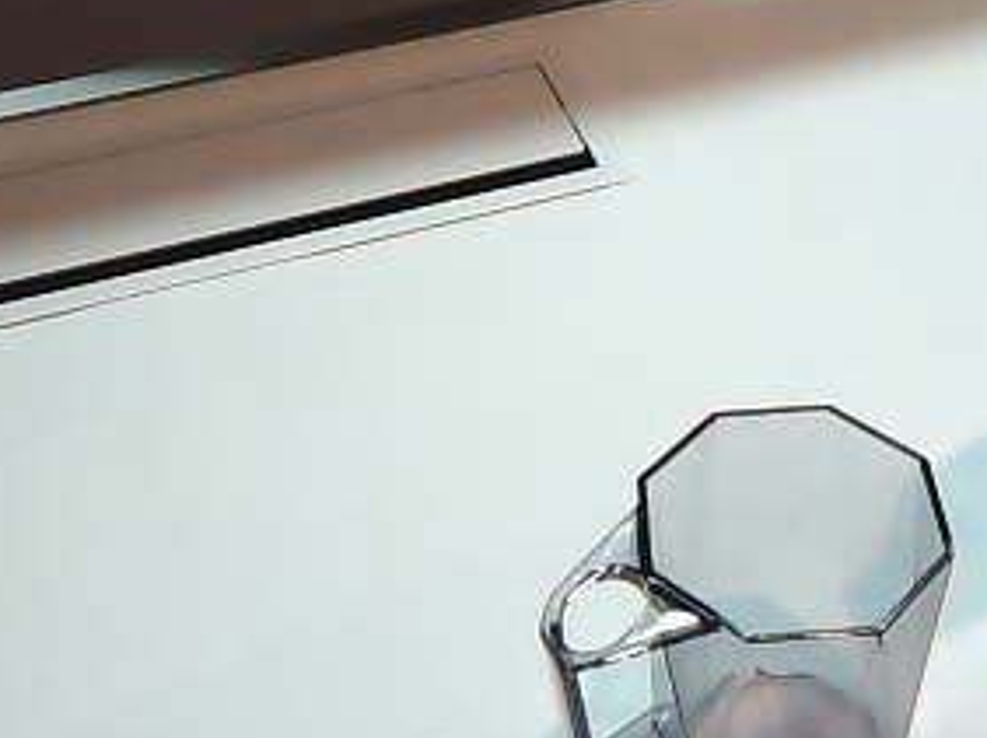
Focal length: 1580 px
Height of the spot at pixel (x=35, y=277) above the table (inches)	0.0
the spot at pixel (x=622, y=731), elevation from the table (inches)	0.7
